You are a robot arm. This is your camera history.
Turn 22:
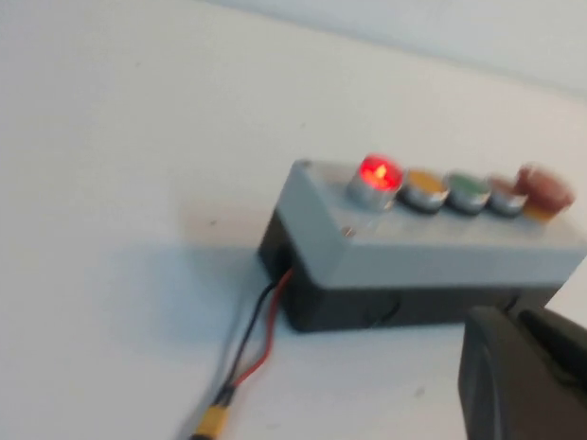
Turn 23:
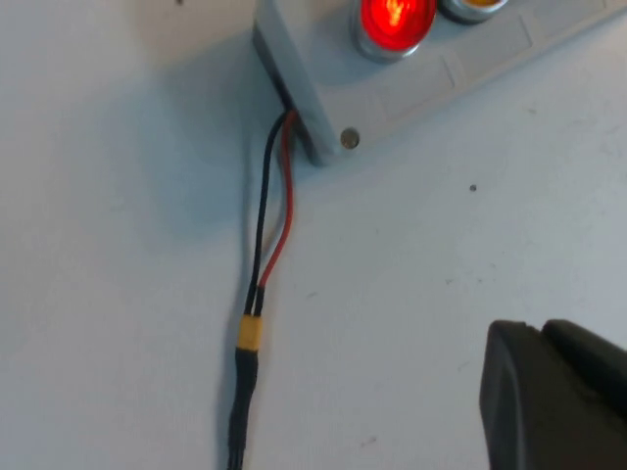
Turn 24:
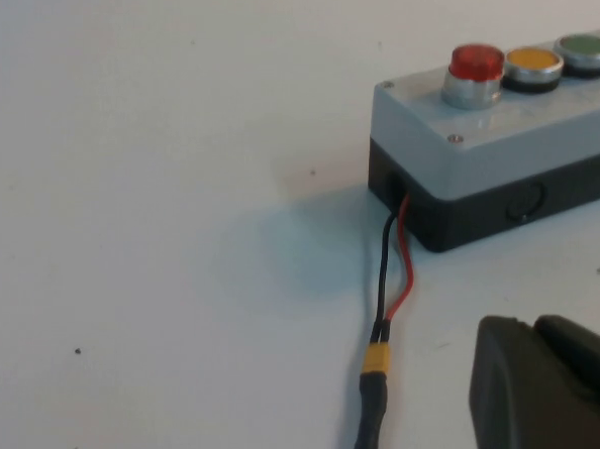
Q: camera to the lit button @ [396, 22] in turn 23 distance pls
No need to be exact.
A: roughly 195mm
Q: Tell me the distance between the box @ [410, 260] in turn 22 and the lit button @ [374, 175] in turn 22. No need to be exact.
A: roughly 51mm
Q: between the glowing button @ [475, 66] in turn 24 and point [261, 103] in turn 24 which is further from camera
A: point [261, 103] in turn 24
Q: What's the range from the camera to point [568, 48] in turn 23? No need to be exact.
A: roughly 289mm
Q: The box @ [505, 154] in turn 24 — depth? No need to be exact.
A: roughly 286mm
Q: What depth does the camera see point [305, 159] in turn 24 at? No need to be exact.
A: roughly 383mm
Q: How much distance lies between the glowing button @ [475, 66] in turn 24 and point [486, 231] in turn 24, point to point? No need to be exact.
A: roughly 84mm
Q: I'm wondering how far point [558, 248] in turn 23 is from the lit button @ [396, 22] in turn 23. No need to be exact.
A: roughly 155mm
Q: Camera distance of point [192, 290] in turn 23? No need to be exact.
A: roughly 274mm
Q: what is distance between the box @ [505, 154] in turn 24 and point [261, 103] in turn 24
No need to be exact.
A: roughly 206mm
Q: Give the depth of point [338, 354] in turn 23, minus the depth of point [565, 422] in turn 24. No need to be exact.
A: 205mm
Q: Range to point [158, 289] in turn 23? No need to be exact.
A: roughly 272mm
